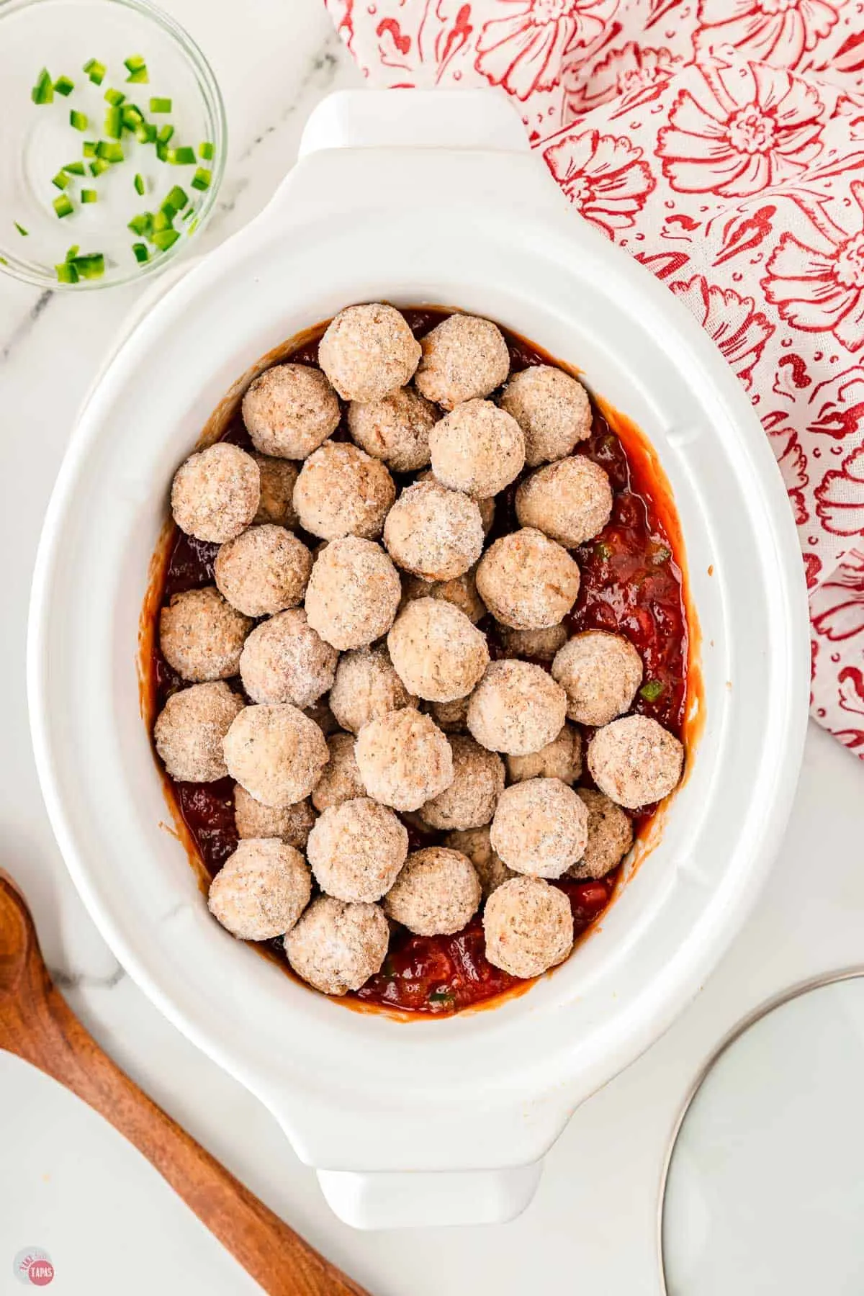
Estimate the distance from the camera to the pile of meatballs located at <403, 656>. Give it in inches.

21.8

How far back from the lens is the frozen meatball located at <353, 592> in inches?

21.5

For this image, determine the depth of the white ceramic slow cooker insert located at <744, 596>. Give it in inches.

22.0

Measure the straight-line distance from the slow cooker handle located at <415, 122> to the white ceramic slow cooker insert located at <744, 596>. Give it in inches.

7.3

